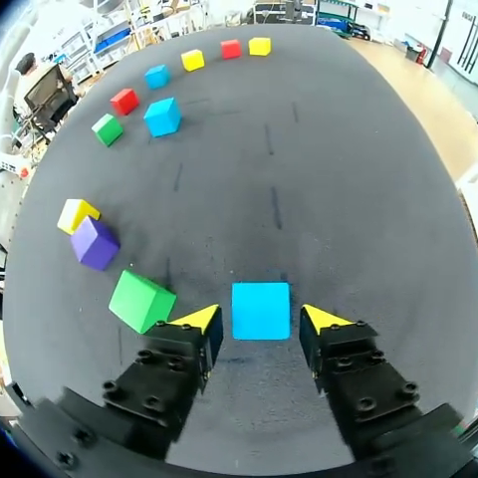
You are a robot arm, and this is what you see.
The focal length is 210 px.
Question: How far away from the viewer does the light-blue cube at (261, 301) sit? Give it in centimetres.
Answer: 10.4 centimetres

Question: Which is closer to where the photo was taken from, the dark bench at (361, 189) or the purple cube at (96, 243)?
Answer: The purple cube

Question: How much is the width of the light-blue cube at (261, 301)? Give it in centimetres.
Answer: 3.0 centimetres

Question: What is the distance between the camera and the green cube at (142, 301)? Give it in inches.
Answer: 4.0 inches

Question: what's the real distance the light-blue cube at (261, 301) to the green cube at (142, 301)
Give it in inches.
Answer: 2.7 inches

